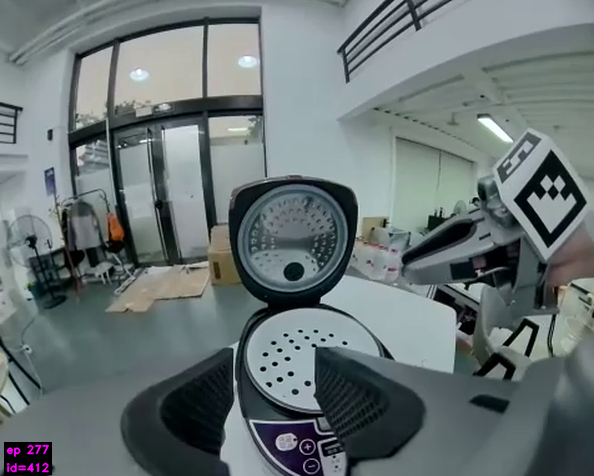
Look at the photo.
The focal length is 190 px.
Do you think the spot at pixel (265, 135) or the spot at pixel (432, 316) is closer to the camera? I'd say the spot at pixel (432, 316).
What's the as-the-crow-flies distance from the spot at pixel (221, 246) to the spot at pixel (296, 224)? That's roughly 2.3m.
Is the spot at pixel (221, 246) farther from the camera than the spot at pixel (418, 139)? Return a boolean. False
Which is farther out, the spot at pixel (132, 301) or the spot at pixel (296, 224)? That's the spot at pixel (132, 301).
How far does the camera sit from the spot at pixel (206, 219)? I'd say 2.9m.
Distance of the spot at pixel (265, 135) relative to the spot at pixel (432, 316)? Somewhere around 3.0m.
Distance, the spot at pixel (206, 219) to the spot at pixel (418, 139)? Looks like 4.4m.
